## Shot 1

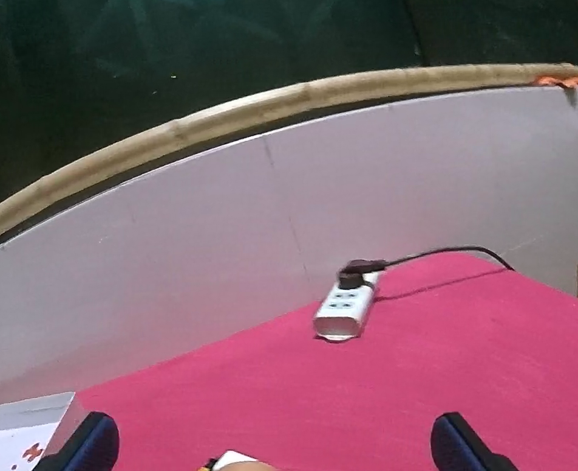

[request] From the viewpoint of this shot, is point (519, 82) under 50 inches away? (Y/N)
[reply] Y
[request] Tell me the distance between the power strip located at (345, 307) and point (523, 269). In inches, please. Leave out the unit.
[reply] 17.5
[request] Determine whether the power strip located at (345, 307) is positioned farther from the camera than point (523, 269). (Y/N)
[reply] N
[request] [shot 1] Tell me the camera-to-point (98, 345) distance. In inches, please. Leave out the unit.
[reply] 17.6
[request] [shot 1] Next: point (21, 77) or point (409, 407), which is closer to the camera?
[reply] point (409, 407)
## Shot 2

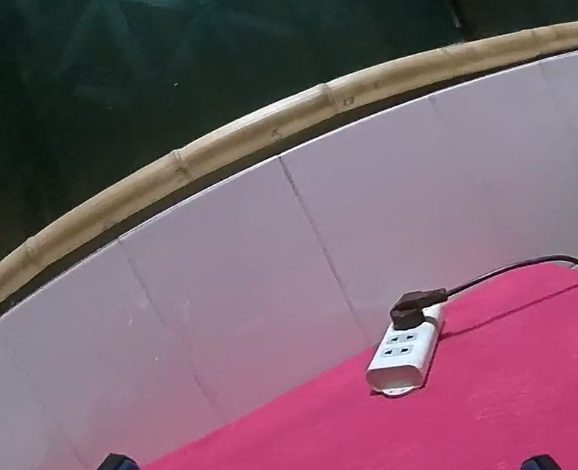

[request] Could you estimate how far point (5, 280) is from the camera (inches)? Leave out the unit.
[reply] 18.2
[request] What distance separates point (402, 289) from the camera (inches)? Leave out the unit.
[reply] 19.8
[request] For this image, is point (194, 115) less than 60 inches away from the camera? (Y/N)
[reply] Y
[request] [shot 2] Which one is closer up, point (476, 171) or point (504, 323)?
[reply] point (504, 323)
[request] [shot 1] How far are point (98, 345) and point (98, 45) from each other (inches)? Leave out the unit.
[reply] 20.9
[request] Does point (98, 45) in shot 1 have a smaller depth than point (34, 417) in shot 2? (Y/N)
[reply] N
